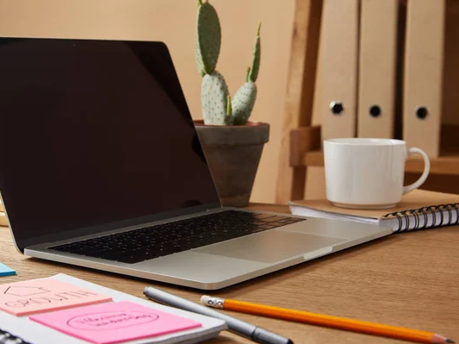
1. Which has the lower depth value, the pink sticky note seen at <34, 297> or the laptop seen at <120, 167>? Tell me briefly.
The pink sticky note is the nearer one.
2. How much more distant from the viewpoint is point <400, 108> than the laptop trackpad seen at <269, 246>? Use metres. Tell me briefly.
Just about 0.654 meters.
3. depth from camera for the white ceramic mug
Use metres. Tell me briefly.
About 1.152 meters from the camera.
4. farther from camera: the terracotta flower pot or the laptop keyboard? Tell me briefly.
The terracotta flower pot sits farther back.
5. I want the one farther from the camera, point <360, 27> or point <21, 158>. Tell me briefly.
Point <360, 27> is deeper.
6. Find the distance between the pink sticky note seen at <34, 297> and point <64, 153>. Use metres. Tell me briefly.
Looks like 0.270 meters.
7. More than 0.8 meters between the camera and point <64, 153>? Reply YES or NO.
YES.
